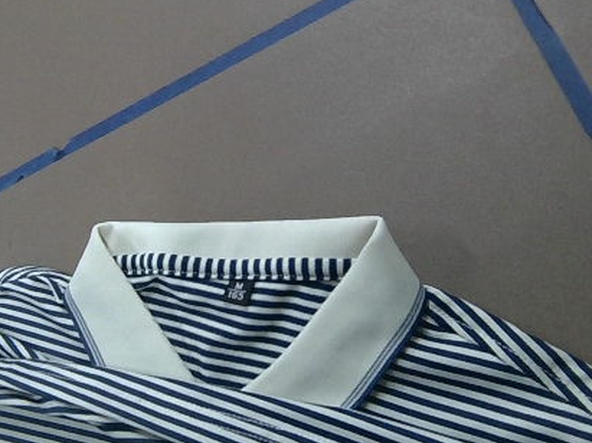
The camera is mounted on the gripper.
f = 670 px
Query: Camera distance of point <118, 245>?
Result: ~35.5 cm
Query: Point <548, 133> and point <267, 35>: which one is nearer to the camera?
Result: point <548, 133>
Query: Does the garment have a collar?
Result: Yes, it does.
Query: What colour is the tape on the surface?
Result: Blue
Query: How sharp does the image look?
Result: The image looks a little soft and grainy, but the main details are still clear.
Query: Please tell me the depth of the small neck label at pixel <235, 294> as seen from the camera.
Result: ~33.0 cm
Query: Taking 60 cm as the threshold, is point <411, 222> beyond it from the camera? Return a boolean.
Result: false
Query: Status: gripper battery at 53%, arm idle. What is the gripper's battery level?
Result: 53%
